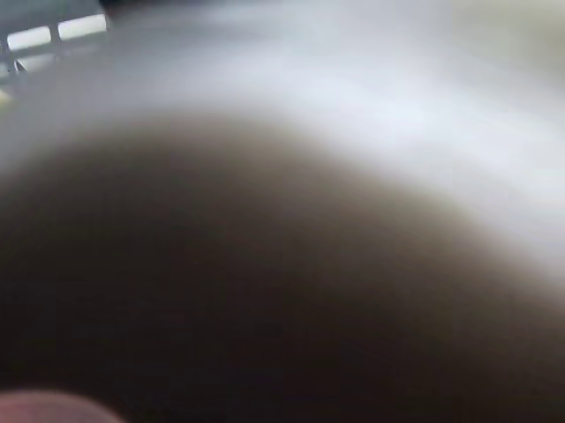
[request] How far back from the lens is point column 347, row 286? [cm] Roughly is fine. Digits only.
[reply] 6
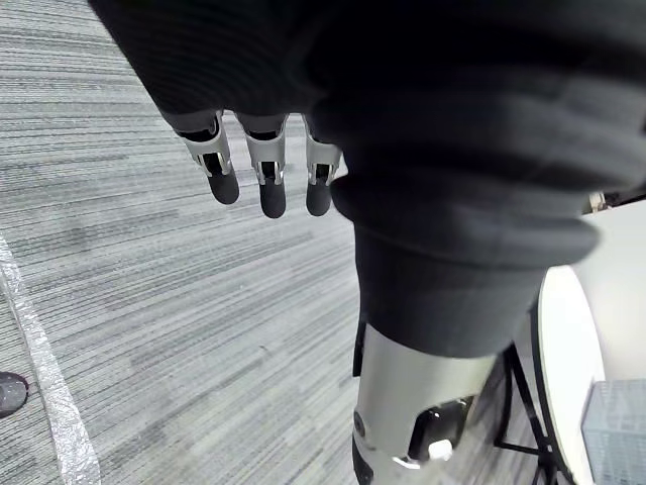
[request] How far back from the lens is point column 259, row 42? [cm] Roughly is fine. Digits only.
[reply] 6
